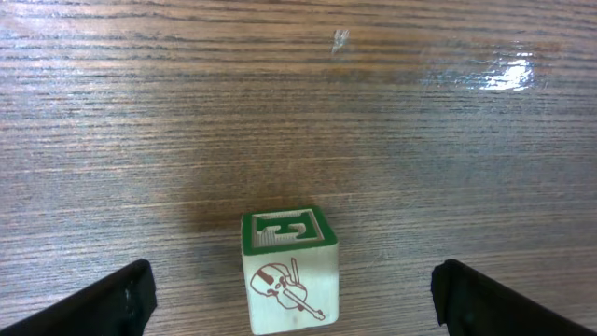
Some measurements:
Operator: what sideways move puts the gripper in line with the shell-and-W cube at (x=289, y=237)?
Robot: left 0.1 in
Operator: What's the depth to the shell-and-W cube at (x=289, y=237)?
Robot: 3.9 in
